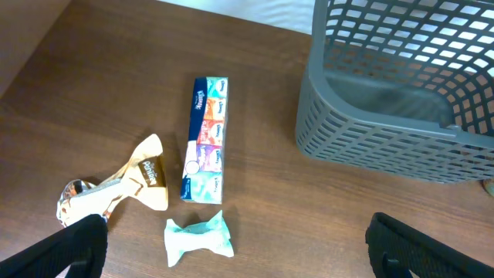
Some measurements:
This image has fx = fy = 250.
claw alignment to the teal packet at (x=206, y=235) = 0.072 m to the left, 0.267 m down
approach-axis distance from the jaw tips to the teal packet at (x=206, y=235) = 0.245 m
